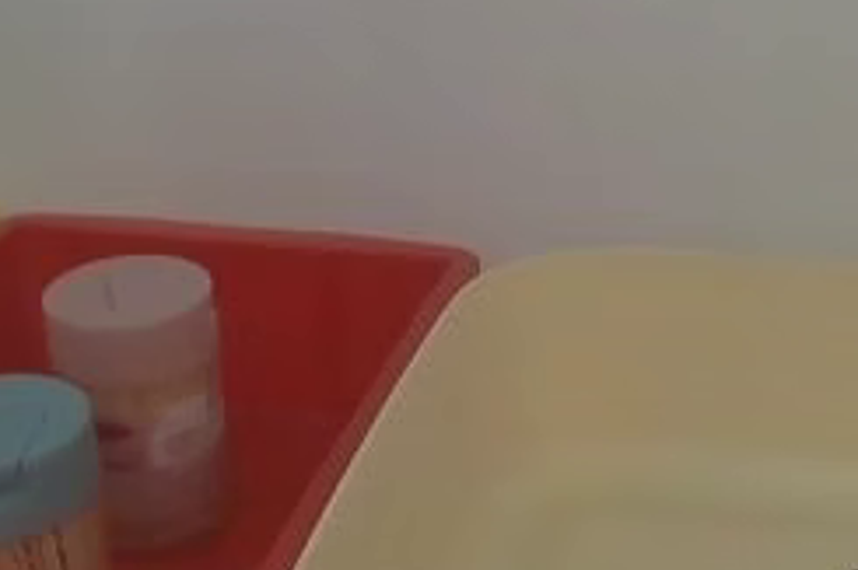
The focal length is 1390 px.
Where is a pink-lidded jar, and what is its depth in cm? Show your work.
Pixel: (127, 319)
Opposite edges: (122, 256), (163, 544)
Span in pixels = sqrt((163 - 122)^2 + (544 - 256)^2) = 291 px
Physical span: about 8.9 cm
Distance from the camera = focal length * physical span / span in pixels = 1390 * 8.9 / 291 = 42.5 cm
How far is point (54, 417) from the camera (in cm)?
33.9
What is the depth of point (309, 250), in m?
0.474
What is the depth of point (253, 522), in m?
0.444
